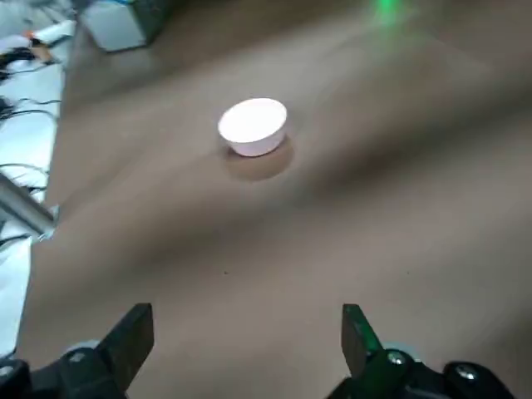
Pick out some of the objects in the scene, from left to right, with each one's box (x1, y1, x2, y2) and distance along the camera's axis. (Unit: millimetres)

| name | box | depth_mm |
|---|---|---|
| metal bar | [0, 173, 56, 238] | 492 |
| white bowl | [218, 98, 287, 157] | 590 |

